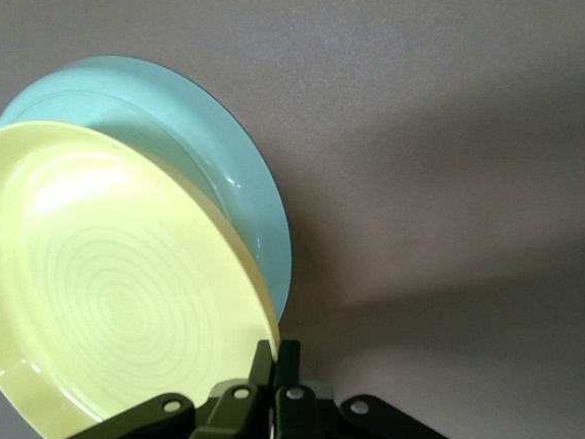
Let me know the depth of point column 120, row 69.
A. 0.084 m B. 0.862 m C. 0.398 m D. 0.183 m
D
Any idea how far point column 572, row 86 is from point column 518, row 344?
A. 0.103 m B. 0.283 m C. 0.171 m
A
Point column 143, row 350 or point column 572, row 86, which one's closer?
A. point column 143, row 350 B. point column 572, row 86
B
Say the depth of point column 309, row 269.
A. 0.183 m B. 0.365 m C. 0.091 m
A
